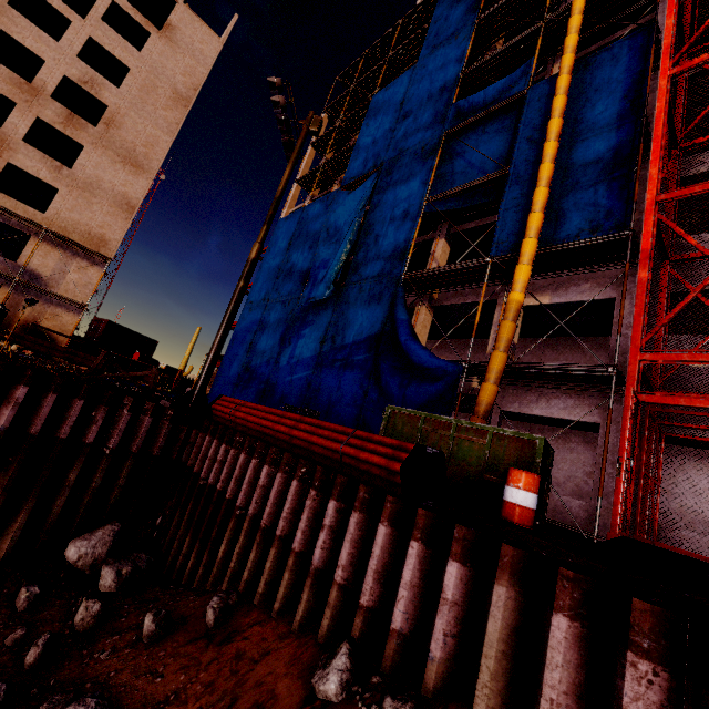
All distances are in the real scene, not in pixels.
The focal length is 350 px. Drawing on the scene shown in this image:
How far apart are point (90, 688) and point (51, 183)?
32590 mm

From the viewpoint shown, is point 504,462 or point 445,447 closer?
point 504,462

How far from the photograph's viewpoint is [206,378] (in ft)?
34.8

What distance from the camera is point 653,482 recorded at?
7.65 meters

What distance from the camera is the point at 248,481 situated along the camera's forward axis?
6.86 m

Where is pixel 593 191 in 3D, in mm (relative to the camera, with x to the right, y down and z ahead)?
(7250, -4962, 10766)

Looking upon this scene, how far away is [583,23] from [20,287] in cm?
3570

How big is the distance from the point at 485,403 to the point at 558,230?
6248mm

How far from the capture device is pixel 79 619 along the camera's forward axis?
6020 millimetres

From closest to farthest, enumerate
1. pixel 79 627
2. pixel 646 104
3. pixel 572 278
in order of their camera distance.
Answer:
pixel 79 627
pixel 646 104
pixel 572 278

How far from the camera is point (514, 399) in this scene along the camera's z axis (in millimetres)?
11984

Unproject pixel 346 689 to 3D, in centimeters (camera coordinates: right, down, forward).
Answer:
(-9, 348, 368)

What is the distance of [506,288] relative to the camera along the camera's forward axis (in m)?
13.4

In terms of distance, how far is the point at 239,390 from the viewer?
22422mm

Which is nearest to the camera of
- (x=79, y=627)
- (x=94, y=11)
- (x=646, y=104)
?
(x=79, y=627)

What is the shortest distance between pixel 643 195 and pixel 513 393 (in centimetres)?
756

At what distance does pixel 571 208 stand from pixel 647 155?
3.48 m

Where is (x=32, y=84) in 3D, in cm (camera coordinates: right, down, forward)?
(-2267, -1900, 2497)

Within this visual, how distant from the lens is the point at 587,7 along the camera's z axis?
1466 centimetres

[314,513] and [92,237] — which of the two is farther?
[92,237]

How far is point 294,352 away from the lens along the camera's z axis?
1950 centimetres

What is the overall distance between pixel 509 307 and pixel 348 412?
7.46 m

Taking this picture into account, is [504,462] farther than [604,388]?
No
